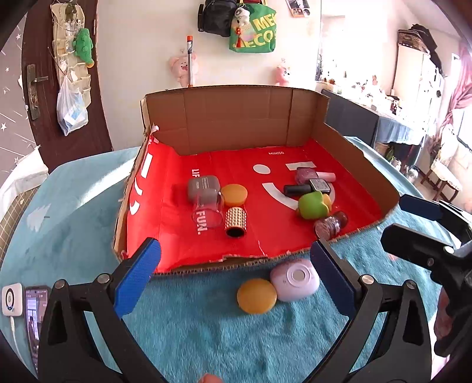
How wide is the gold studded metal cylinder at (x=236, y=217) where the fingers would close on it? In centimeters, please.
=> The gold studded metal cylinder at (x=236, y=217): about 2.5 centimeters.
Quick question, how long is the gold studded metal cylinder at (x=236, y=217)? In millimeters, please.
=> Estimated 37 millimeters.
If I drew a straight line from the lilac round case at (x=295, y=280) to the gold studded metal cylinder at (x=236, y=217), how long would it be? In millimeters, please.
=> Roughly 97 millimeters.
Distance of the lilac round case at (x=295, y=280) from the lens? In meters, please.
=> 0.156 meters.
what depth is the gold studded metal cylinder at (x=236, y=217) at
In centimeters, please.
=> Around 20.9 centimeters.
